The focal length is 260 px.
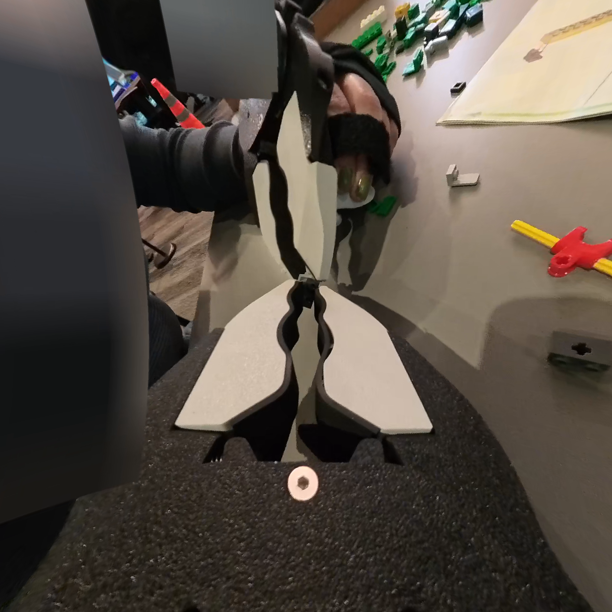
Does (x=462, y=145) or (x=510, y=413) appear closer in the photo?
(x=510, y=413)

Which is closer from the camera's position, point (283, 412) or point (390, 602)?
point (390, 602)

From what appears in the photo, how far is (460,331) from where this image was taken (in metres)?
0.128

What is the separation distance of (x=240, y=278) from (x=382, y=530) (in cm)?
23.0

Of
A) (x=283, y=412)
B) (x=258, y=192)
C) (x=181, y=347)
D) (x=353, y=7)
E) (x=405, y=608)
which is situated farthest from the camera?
(x=353, y=7)

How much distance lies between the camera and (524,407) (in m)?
0.103

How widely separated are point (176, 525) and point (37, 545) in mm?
237

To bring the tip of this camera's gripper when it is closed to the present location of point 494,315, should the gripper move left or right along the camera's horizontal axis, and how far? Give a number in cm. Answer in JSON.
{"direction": "right", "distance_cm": 9.0}

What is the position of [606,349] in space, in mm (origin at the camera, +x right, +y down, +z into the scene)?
(109, 16, 93)

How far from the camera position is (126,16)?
116mm

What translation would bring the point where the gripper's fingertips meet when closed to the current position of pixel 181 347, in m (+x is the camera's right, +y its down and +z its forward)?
(-0.147, 0.058, 0.160)

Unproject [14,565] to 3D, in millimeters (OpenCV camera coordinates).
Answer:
(-184, 164, 162)

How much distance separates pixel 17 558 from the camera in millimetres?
164

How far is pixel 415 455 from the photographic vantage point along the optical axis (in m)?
0.058

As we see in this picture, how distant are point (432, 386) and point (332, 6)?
0.605 meters

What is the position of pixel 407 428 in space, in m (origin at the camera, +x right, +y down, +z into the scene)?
(0.025, 0.030, 0.063)

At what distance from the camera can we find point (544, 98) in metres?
0.159

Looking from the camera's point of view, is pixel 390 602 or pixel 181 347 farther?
pixel 181 347

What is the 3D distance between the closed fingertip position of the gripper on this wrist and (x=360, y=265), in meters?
0.055

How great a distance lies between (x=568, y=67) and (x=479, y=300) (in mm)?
167

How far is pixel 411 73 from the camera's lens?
9.83 inches

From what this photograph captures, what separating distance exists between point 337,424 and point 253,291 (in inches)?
6.91

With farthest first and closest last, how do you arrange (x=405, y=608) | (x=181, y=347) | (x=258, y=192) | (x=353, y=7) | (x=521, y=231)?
(x=353, y=7), (x=181, y=347), (x=258, y=192), (x=521, y=231), (x=405, y=608)

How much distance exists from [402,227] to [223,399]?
15.9 centimetres

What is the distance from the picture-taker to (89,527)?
4.7 centimetres

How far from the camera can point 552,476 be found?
3.60 inches

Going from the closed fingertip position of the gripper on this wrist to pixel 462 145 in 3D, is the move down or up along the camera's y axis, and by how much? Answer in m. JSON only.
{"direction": "up", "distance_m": 0.102}
